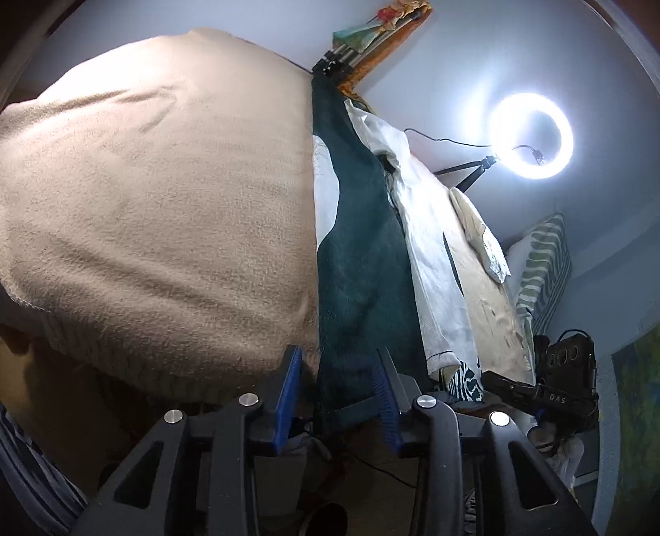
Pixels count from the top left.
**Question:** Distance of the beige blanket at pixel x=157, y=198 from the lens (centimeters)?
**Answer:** 10.8 cm

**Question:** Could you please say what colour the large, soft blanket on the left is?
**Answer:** The large blanket is beige.

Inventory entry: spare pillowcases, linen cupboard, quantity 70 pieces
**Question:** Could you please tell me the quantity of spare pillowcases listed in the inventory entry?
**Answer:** The entry lists 70 pieces.

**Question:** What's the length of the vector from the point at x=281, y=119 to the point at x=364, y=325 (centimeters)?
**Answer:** 22.5 cm

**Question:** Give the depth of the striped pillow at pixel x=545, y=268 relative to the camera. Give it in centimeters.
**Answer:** 74.3 cm

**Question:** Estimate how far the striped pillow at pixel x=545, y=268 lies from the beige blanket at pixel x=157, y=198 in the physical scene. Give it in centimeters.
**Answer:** 114.7 cm

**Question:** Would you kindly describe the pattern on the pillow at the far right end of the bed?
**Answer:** It has green and white stripes.

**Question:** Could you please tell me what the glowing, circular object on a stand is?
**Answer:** A ring light

